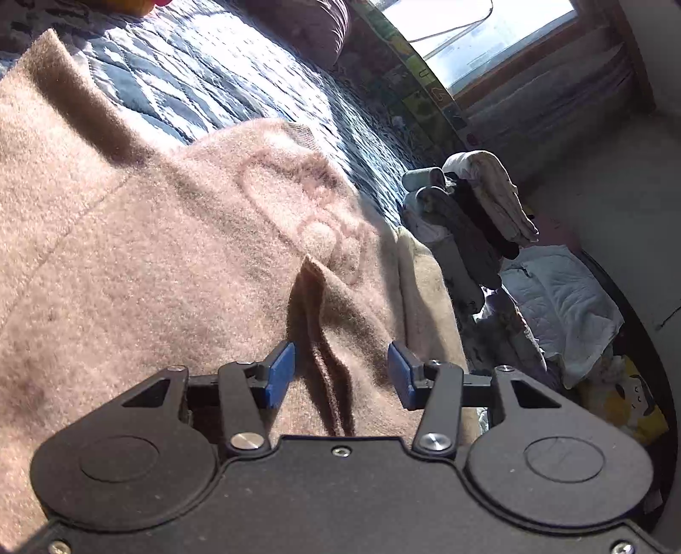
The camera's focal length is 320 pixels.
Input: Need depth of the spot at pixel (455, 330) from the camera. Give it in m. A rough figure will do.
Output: 0.34
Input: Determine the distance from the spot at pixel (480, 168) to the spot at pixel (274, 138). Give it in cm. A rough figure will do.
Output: 40
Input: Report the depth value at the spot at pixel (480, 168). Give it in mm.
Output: 503
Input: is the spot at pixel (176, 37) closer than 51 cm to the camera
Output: Yes.
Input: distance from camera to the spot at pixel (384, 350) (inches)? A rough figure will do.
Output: 8
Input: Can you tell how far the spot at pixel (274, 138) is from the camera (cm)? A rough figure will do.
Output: 25
